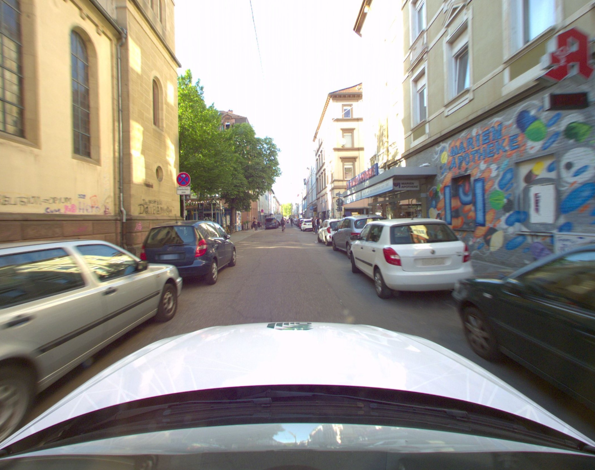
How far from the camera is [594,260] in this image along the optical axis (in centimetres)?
200

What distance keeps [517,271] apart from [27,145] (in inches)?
404

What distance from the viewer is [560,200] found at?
5.92 m

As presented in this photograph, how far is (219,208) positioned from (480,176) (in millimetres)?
28013

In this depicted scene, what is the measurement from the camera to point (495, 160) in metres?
7.60

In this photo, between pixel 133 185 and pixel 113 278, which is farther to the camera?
pixel 133 185

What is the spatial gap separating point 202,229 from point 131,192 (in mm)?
6146

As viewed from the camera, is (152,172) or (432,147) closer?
(432,147)

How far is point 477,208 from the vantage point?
8413 millimetres

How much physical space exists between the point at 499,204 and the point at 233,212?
27.5 meters

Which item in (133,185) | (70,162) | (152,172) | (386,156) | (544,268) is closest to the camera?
(544,268)

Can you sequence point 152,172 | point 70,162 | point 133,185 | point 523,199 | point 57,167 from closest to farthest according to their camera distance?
point 523,199, point 57,167, point 70,162, point 133,185, point 152,172

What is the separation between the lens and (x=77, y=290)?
260 cm

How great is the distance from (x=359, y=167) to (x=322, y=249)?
2168 centimetres

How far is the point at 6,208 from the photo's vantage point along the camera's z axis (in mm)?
6193

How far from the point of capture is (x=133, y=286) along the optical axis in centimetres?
333

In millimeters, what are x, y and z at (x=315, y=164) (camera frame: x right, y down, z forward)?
(3364, -13545, 52514)

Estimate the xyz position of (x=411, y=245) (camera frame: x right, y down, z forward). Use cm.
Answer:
(200, 18, 496)

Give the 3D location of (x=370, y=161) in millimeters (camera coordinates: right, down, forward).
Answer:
(4782, -4817, 18111)

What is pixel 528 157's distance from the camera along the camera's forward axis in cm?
659

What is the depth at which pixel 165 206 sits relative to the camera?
13573 millimetres

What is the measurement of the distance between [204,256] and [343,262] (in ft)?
15.9

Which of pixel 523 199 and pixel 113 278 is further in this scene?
pixel 523 199
